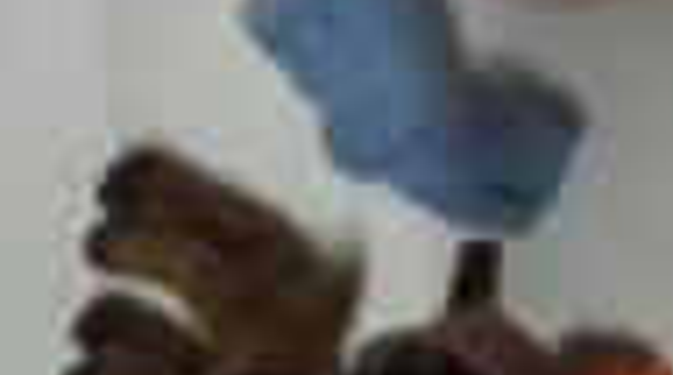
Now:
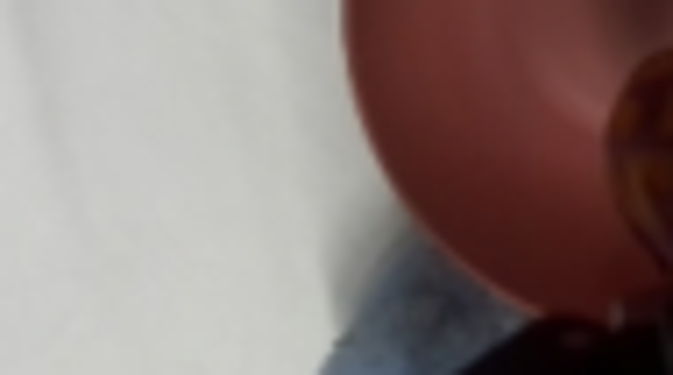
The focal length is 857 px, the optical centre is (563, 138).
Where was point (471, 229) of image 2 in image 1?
out of view
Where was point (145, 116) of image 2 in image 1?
out of view
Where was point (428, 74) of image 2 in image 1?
out of view
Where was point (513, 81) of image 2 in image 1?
out of view
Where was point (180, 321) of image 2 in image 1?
out of view
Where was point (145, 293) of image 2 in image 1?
out of view
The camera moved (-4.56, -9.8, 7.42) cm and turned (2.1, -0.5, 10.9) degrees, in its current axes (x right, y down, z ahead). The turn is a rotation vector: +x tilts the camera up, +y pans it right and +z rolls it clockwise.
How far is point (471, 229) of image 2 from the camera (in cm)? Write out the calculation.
Match in image 1: out of view, so can't triangulate
Estimated depth ≈ 23.8 cm
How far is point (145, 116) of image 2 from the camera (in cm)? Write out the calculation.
Match in image 1: out of view, so can't triangulate
Estimated depth ≈ 27.8 cm
